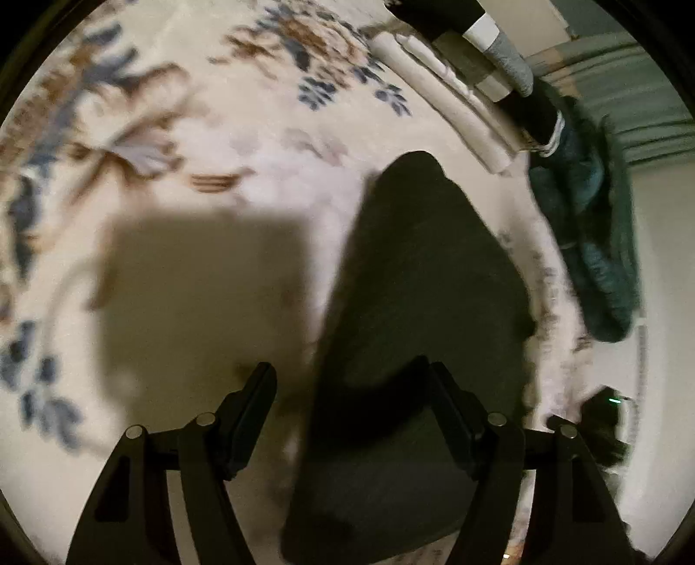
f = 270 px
In this picture, how far from the camera is the surface at (265, 180)? 0.124 m
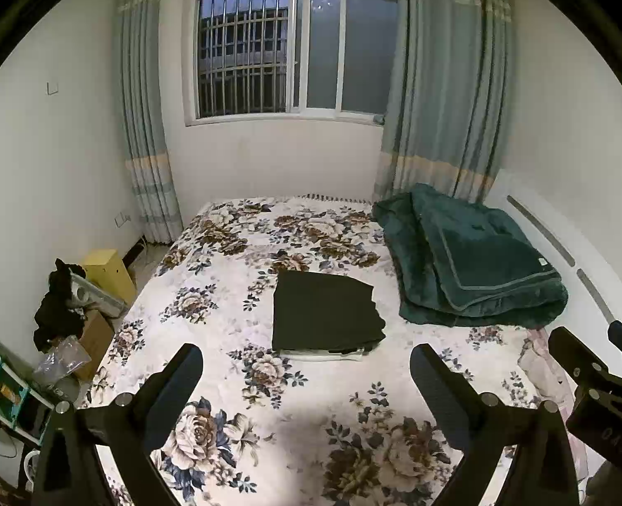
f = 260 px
In this picture, how far from the camera is the surface at (416, 193)? 1.137 m
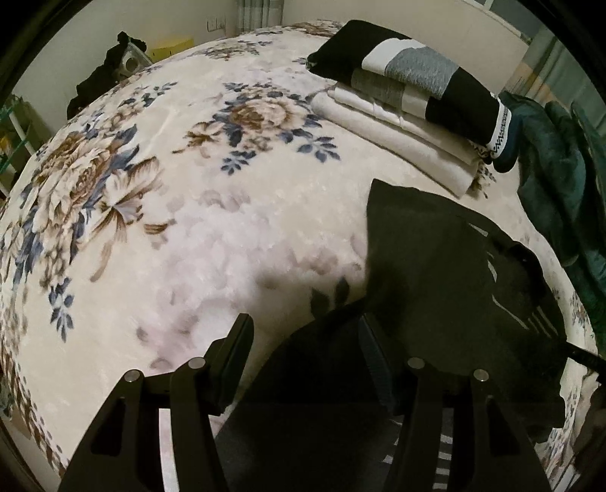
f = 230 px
In this picture, how far from the camera is the surface at (409, 147)? 0.246 m
